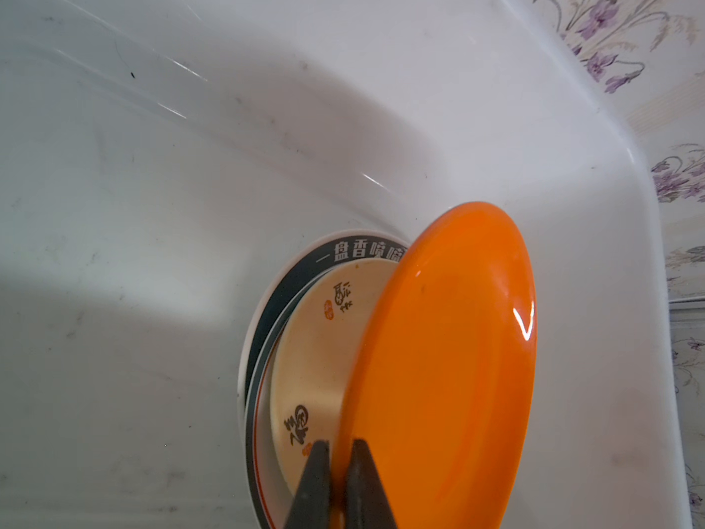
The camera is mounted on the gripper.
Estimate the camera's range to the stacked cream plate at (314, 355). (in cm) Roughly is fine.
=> 19 cm
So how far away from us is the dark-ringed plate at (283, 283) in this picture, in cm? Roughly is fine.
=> 19 cm
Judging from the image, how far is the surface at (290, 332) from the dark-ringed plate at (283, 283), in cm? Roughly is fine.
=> 3 cm
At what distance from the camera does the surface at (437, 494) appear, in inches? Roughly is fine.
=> 6 in
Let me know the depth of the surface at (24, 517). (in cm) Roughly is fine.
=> 14 cm
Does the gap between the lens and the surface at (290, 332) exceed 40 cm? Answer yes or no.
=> no
